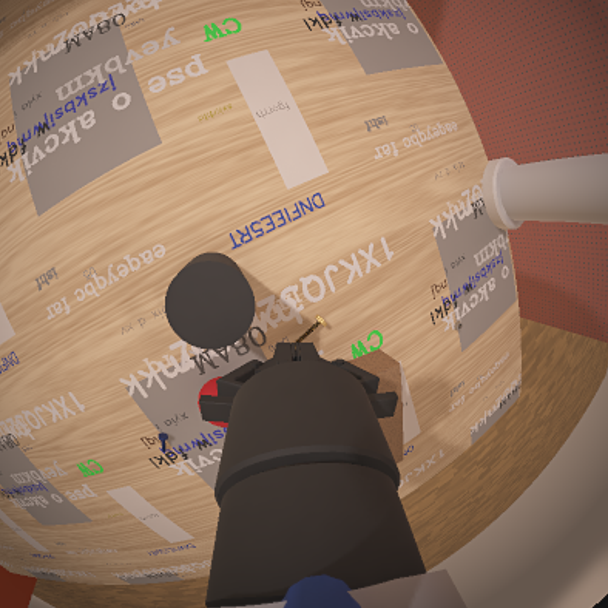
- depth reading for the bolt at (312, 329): 244 mm
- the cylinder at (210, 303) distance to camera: 149 mm
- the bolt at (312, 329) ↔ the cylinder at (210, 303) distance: 113 mm
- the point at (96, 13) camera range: 116 mm
